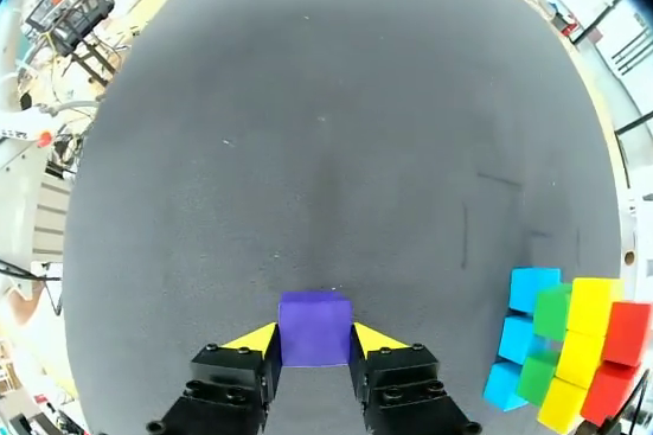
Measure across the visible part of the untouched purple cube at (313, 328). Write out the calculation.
True size ≈ 3.0 cm
Edge pixels: (280, 328), (350, 328)
Size in the image = 350 - 280 = 70 px
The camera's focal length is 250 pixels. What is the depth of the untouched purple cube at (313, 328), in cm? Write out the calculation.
Depth = focal length * true size / size in the image = 250 * 3.0 / 70 = 10.7 cm
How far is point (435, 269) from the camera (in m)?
0.143
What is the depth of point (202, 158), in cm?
14.5
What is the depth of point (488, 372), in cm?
13.7
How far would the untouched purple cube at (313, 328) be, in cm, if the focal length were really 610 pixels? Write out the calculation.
Depth = focal length * true size / size in the image = 610 * 3.0 / 70 = 26.1 cm
